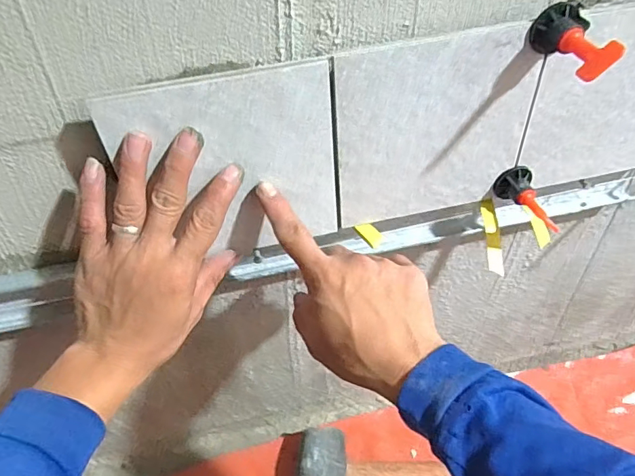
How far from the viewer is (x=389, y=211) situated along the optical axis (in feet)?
1.329

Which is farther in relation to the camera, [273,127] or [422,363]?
[273,127]

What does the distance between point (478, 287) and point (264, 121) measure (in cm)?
35.0

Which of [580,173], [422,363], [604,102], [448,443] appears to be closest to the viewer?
[448,443]

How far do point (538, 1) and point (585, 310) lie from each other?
0.452 meters

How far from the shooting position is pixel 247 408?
65.1 centimetres

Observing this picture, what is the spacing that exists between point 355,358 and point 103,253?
0.585 feet

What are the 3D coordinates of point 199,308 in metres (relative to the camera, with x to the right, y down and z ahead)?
(-0.087, 0.052, 0.358)

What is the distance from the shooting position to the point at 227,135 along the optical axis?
323mm

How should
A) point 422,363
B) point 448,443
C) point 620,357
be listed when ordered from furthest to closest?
point 620,357, point 422,363, point 448,443

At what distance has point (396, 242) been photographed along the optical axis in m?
0.456

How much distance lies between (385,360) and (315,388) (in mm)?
371

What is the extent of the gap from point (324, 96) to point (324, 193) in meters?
0.081

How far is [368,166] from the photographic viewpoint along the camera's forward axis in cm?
36.7

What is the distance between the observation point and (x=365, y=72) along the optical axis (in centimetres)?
31.3

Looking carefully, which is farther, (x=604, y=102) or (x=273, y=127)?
(x=604, y=102)

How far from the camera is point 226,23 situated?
0.296 meters

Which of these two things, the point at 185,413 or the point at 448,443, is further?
the point at 185,413

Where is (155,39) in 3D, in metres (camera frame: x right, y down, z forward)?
(-0.098, -0.120, 0.294)

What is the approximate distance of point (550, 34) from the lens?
31.5 centimetres

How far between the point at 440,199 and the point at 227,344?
285 millimetres

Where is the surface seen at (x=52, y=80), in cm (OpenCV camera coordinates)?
(-16.2, -9.6, 29.7)

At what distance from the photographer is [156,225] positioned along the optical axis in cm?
31.9
